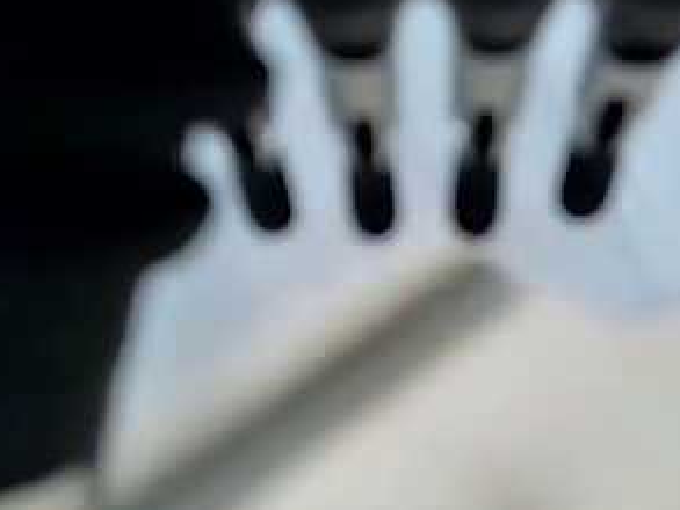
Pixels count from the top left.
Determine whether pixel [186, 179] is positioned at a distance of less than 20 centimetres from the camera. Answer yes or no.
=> yes
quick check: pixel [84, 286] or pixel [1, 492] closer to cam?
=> pixel [84, 286]
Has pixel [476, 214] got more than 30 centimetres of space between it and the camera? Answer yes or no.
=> no
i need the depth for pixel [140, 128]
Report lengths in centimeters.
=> approximately 7.5 centimetres
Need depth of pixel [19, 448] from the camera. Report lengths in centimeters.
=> approximately 10.1 centimetres
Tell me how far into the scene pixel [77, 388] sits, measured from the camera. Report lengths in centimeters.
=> approximately 9.7 centimetres
